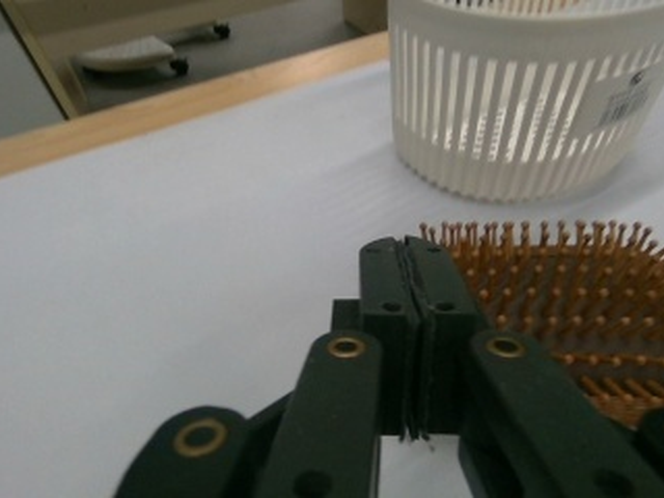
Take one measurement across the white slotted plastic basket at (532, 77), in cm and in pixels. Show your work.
Real size ≈ 13.1 cm
Opposite edges: (393, 100), (654, 100)
Apparent size = 654 - 393 = 261 px
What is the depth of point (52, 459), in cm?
16.6
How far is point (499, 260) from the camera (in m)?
0.17
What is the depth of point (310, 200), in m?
0.26
